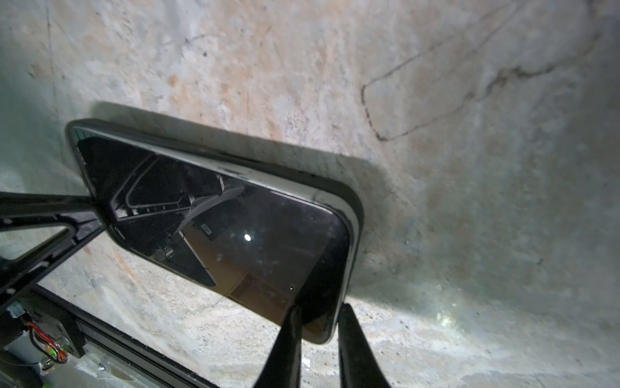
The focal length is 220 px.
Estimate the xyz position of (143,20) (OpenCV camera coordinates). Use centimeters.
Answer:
(-6.9, -6.3, 8.5)

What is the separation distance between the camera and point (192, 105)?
9.3 centimetres

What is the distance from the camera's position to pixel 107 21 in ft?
0.297

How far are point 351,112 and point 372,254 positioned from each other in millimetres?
54

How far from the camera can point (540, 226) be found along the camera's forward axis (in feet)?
0.225

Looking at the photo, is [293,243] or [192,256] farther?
[192,256]

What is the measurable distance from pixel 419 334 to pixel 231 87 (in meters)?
0.128

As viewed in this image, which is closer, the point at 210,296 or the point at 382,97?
the point at 382,97

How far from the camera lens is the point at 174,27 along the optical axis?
0.082 m

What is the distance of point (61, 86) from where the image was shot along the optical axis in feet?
0.373

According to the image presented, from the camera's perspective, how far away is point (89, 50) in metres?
0.099

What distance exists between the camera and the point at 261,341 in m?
0.143

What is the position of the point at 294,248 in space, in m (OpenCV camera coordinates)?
(-0.010, 0.022, 0.088)

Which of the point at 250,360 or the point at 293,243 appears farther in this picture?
the point at 250,360

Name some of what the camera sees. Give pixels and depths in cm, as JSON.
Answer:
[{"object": "tabletop", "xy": [436, 100], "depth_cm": 6.5}]

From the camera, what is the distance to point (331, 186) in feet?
0.264

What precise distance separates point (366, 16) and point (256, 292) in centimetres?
11.5

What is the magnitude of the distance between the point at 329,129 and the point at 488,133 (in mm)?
48
